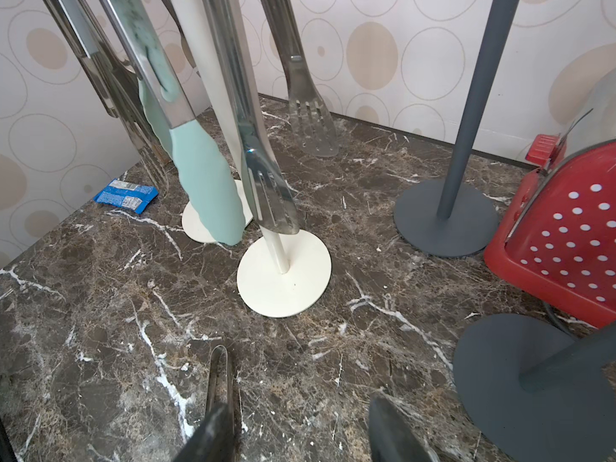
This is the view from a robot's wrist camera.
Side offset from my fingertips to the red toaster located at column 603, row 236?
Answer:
Right by 25.7 cm
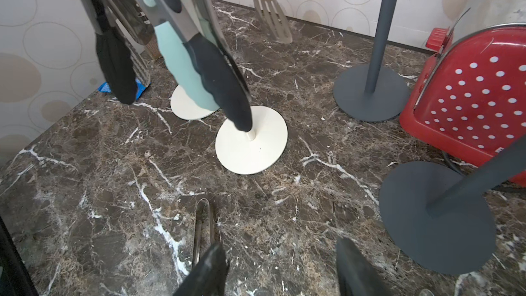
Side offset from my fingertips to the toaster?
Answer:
Right by 22.7 cm
